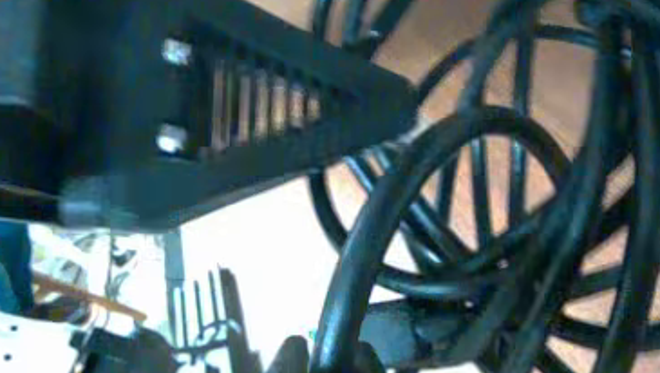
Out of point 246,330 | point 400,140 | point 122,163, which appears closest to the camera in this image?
point 122,163

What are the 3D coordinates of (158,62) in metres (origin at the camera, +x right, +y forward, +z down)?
(-0.040, 0.136, -0.029)

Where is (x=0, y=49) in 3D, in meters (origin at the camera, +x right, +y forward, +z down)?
(-0.061, 0.108, -0.025)

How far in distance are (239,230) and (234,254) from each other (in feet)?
0.111

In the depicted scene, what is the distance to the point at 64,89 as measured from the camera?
4.81 inches

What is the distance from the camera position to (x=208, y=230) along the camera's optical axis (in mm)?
714

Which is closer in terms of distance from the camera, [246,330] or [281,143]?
[281,143]

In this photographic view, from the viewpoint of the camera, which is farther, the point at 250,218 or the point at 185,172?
the point at 250,218

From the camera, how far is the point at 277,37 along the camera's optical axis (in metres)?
0.148

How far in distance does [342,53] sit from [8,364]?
0.325 m

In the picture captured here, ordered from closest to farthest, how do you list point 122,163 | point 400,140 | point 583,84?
point 122,163, point 400,140, point 583,84

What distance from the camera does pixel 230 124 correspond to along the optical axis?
14.7 cm

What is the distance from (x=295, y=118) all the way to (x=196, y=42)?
3.1cm

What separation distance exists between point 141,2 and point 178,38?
0.012 metres

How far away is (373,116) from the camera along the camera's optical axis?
0.155 meters

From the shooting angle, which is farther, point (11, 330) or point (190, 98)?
point (11, 330)

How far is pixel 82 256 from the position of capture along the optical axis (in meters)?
2.628

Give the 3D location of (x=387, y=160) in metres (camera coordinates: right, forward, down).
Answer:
(0.016, 0.164, -0.008)

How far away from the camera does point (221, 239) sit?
0.684m

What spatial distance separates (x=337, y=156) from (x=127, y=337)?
1.005 ft

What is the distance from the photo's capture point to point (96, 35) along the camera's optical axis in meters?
0.131

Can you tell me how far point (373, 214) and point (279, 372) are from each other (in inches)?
1.09

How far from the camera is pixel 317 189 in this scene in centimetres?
16.9
